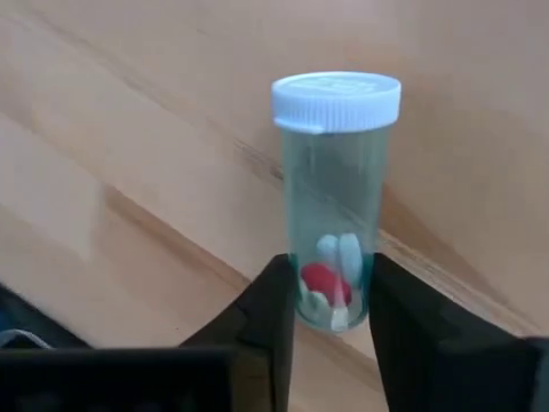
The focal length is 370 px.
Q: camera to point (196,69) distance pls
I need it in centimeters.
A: 10.8 cm
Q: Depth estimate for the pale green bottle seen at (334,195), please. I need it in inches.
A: 3.5 in
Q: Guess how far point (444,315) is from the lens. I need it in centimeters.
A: 6.7 cm
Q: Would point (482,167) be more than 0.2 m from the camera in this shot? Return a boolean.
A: False
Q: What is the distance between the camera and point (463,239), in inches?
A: 3.9 in
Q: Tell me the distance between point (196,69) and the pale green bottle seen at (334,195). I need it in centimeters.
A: 5.6 cm
